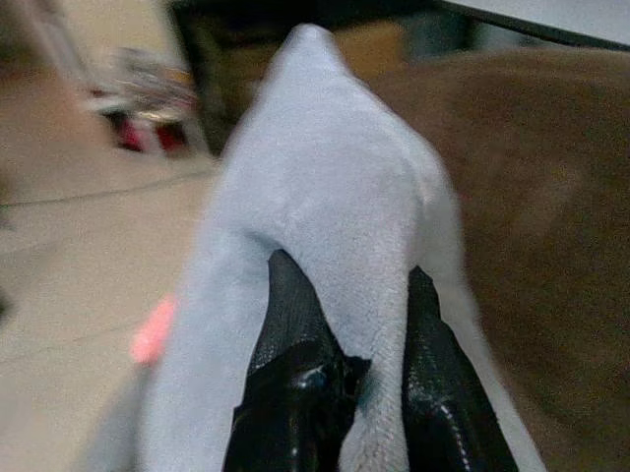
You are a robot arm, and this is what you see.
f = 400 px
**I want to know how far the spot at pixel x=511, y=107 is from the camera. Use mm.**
519 mm

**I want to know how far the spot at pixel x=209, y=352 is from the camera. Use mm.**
115 mm

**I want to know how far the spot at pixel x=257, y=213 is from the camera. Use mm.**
108 mm

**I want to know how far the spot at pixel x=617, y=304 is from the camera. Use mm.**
396 mm

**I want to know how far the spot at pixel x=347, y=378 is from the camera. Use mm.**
59 mm

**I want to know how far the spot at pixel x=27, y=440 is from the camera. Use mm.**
918 mm

